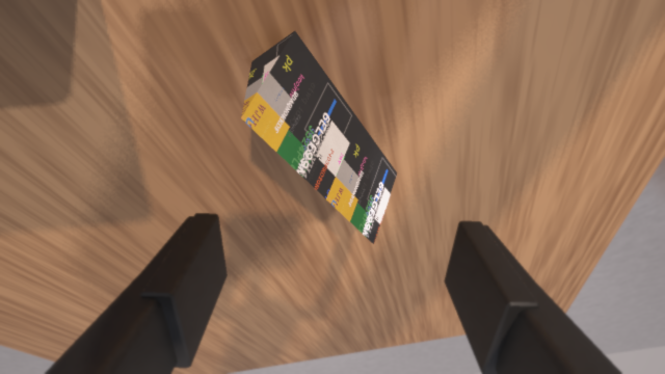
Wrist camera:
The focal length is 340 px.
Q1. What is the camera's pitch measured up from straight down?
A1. Around 47 degrees.

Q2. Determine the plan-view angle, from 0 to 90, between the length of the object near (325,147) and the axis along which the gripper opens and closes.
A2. Around 56 degrees.

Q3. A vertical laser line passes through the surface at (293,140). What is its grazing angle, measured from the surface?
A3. Around 29 degrees.

